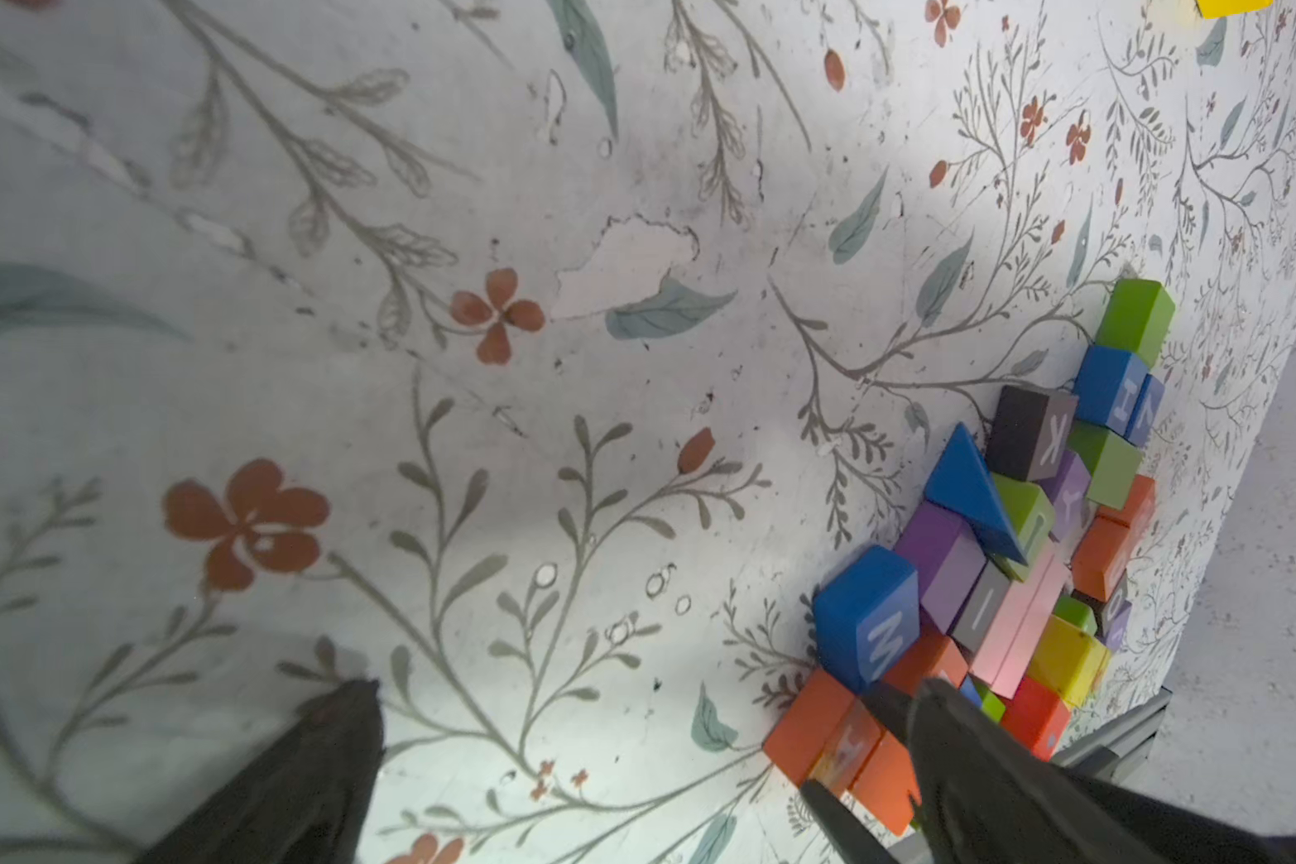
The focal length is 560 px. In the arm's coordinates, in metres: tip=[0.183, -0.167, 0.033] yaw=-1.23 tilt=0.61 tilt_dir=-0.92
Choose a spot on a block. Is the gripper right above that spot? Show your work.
Block: pixel (845, 750)
Where the gripper would land: (587, 602)
Gap right in the image: about 0.075 m
Gap up in the image: about -0.070 m
Image right, in the arm's axes = (cos(yaw), sin(yaw)) = (cos(-1.23), sin(-1.23)) = (0.334, -0.942)
Image up, in the arm's axes = (-sin(yaw), cos(yaw)) = (0.942, 0.334)
Move = gap right * image right + gap up * image up = 0.075 * (0.334, -0.942) + (-0.070) * (0.942, 0.334) = (-0.041, -0.094) m
Goal = tip + move = (0.183, -0.167) + (-0.041, -0.094) = (0.142, -0.261) m
Length of the move = sqrt((-0.041)^2 + (-0.094)^2) = 0.103 m
Lined up (within 0.02 m)? 0.103 >= 0.02, so no
